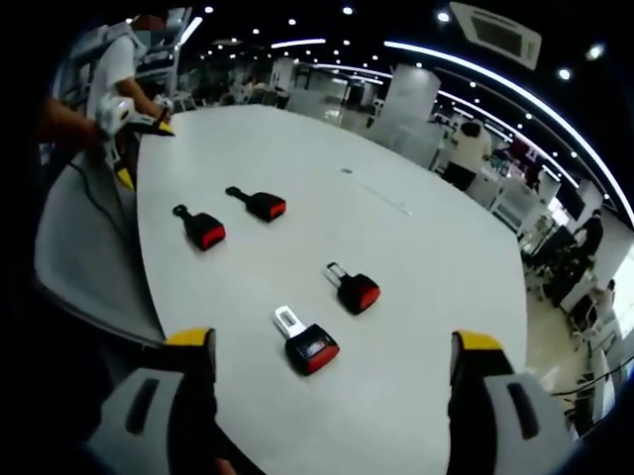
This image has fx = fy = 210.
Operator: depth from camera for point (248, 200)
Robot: About 38.7 centimetres
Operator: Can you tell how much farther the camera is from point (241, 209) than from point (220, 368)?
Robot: About 21.0 centimetres
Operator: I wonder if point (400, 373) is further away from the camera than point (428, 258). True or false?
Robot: False
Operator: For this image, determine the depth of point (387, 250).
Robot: About 39.8 centimetres
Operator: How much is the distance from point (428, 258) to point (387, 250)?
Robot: About 10.1 centimetres
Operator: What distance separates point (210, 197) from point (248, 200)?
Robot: About 10.1 centimetres
